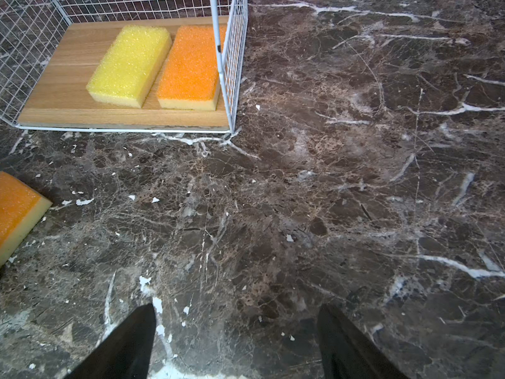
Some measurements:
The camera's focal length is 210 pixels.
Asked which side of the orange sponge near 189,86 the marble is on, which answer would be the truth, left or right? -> Right.
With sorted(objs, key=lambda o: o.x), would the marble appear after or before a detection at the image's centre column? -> After.
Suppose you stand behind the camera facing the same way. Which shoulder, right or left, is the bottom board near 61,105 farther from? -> Right.
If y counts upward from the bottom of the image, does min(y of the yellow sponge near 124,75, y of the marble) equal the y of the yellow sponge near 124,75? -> No.
